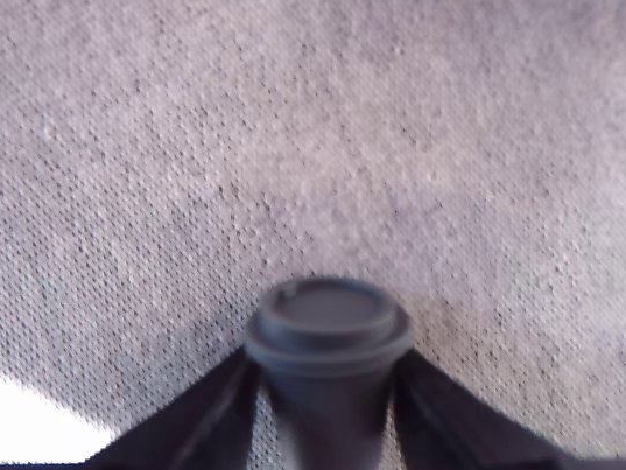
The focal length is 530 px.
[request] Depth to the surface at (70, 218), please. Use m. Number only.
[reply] 0.137
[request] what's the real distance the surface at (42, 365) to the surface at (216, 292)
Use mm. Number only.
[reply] 49
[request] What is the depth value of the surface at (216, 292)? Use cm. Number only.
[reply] 14.3
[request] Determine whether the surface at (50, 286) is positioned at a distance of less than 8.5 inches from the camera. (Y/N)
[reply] Y
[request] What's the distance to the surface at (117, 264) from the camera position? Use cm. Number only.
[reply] 13.9
